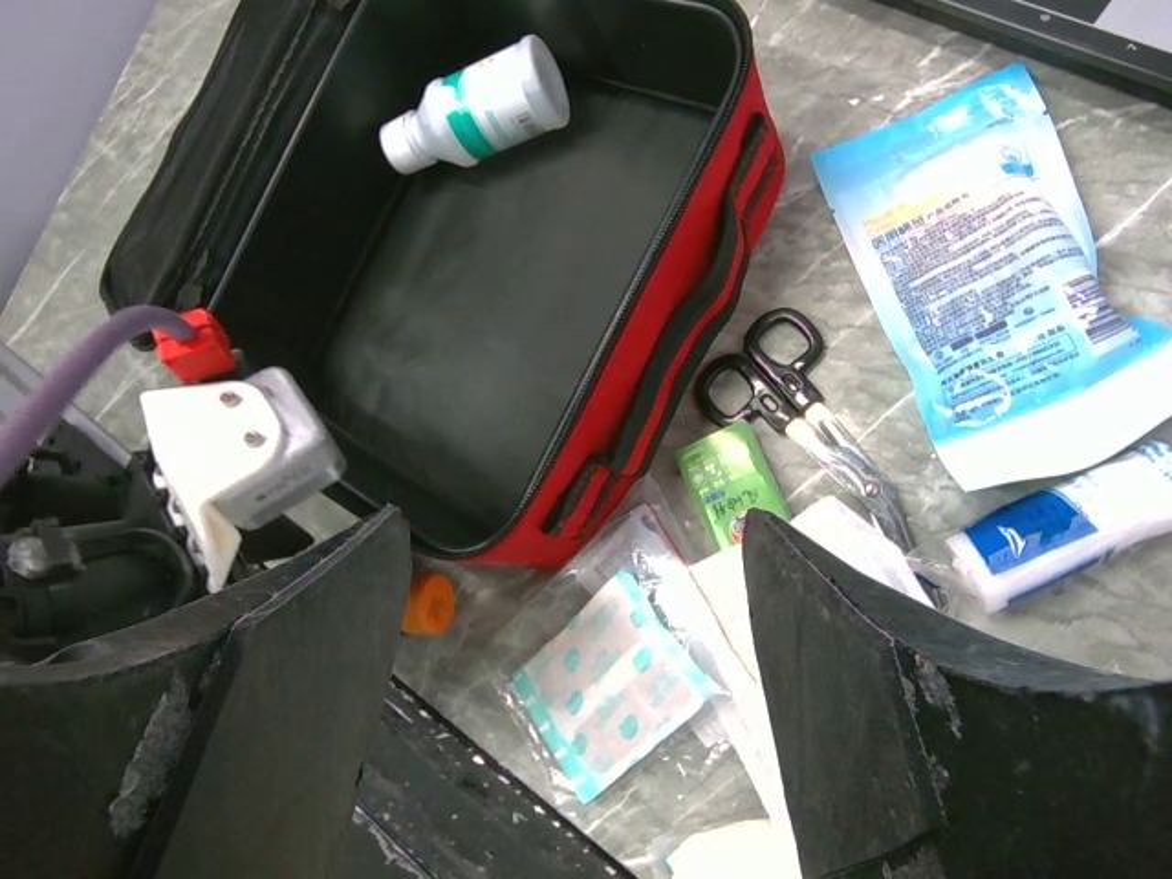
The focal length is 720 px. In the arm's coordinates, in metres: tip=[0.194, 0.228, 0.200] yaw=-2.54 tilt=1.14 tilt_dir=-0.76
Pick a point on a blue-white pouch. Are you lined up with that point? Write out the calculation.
Blue-white pouch: pixel (954, 200)
Spot straight below the gripper: (767, 565)
Error right in the image ≈ 0.091 m
Error up in the image ≈ 0.155 m
Image right, in the arm's axes = (cos(yaw), sin(yaw)) = (cos(-2.54), sin(-2.54)) = (-0.824, -0.566)
Image up, in the arm's axes = (-sin(yaw), cos(yaw)) = (0.566, -0.824)
Move = error right × image right + error up × image up = 0.091 × (-0.824, -0.566) + 0.155 × (0.566, -0.824) = (0.013, -0.179) m
Goal = tip + move = (0.194, 0.228) + (0.013, -0.179) = (0.207, 0.049) m
Distance to move = √(0.013² + (-0.179)²) = 0.179 m
Lined up (within 0.02 m)? 0.179 ≥ 0.02, so no
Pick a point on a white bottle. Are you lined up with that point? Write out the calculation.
White bottle: pixel (486, 108)
Spot straight below the gripper: (767, 565)
Error right in the image ≈ -0.119 m
Error up in the image ≈ 0.228 m
Image right, in the arm's axes = (cos(yaw), sin(yaw)) = (cos(-2.54), sin(-2.54)) = (-0.824, -0.566)
Image up, in the arm's axes = (-sin(yaw), cos(yaw)) = (0.566, -0.824)
Move = error right × image right + error up × image up = -0.119 × (-0.824, -0.566) + 0.228 × (0.566, -0.824) = (0.227, -0.121) m
Goal = tip + move = (0.194, 0.228) + (0.227, -0.121) = (0.421, 0.107) m
Distance to move = √(0.227² + (-0.121)²) = 0.257 m
Lined up (within 0.02 m)? 0.257 ≥ 0.02, so no
